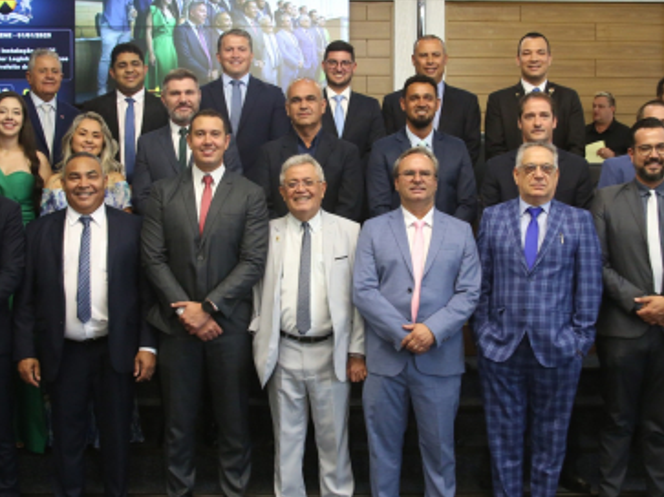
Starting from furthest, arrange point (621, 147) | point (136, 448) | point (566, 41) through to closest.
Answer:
point (566, 41) > point (621, 147) > point (136, 448)

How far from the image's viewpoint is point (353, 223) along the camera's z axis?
3.76 m

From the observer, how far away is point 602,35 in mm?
7032

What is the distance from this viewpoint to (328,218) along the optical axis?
3672 mm

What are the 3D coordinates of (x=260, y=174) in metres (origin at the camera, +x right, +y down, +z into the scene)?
(-0.34, -0.35, 4.13)

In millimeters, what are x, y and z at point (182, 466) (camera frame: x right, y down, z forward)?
(-626, 914, 3629)

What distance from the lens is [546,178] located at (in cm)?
348

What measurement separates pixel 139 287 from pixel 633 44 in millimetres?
5061

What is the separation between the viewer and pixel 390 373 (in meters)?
3.50

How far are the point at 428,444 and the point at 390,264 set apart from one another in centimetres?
76

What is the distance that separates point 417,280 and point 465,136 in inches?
53.4

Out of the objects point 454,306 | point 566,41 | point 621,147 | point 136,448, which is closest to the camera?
point 454,306

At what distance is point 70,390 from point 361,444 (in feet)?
4.70

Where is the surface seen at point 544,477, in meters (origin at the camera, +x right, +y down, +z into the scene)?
(0.87, 0.94, 3.53)

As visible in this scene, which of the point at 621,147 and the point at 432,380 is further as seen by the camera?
the point at 621,147

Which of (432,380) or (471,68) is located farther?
(471,68)

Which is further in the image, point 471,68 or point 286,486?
point 471,68

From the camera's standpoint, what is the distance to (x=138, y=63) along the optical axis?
453 centimetres

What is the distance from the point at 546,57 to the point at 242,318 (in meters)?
2.34

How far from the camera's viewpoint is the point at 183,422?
360cm

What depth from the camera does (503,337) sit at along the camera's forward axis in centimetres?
348

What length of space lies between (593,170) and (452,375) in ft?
6.37

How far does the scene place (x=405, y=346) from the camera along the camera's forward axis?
11.3ft
